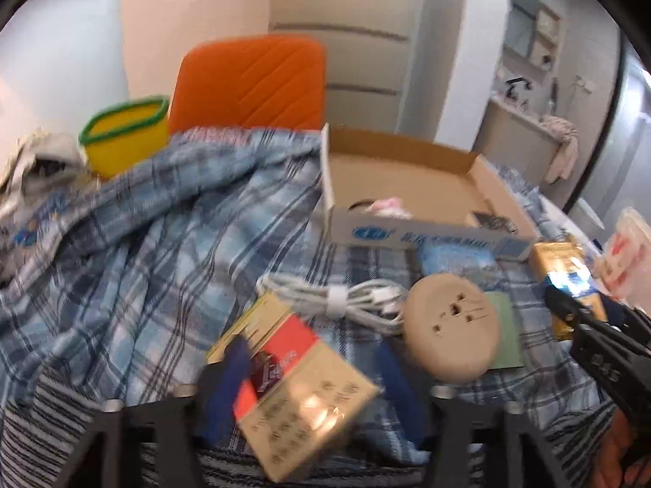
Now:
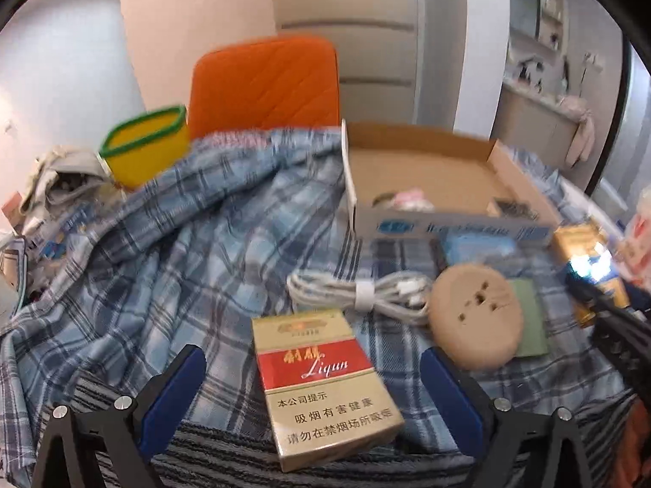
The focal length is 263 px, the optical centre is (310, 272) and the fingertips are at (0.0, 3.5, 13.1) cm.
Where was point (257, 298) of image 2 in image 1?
[225, 300]
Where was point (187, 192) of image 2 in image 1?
[162, 186]
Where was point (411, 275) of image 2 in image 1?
[385, 284]
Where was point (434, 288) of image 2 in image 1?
[408, 298]
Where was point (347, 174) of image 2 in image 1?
[326, 178]
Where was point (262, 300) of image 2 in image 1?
[230, 301]
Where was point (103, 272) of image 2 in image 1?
[71, 264]
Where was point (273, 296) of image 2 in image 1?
[242, 298]
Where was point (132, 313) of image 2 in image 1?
[97, 309]
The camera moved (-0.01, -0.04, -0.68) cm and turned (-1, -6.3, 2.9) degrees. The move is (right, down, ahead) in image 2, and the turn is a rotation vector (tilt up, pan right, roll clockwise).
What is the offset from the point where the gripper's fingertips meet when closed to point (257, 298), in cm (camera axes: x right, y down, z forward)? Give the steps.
In image 1: (225, 300)
Lens distortion: small
Corrected for the turn = (225, 300) rotated by (1, 6.3, -2.9) degrees = (257, 298)
Parallax in x = 257 - 257 = 0 px, too small to triangulate
Depth ~ 18.8 cm
Right of the camera = (x - centre x) * depth / focal length = (257 - 310) * 18.8 / 263 = -3.8 cm
Down from the camera = (y - centre y) * depth / focal length = (298 - 272) * 18.8 / 263 = 1.9 cm
Offset = (right, down, depth) - fingertips = (-3.8, 1.9, 18.8) - (0.0, 3.5, 13.1) = (-3.8, -1.6, 5.7) cm
Between the fingers? no
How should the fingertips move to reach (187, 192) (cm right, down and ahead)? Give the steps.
In image 1: (162, 186)
Lens distortion: too large to triangulate
Depth ~ 24.0 cm
Right of the camera ~ -12.6 cm
Down from the camera ~ -8.2 cm
Offset = (right, down, depth) - fingertips = (-12.6, -8.2, 24.0) - (0.0, 3.5, 13.1) = (-12.6, -11.7, 10.9) cm
Between the fingers? no
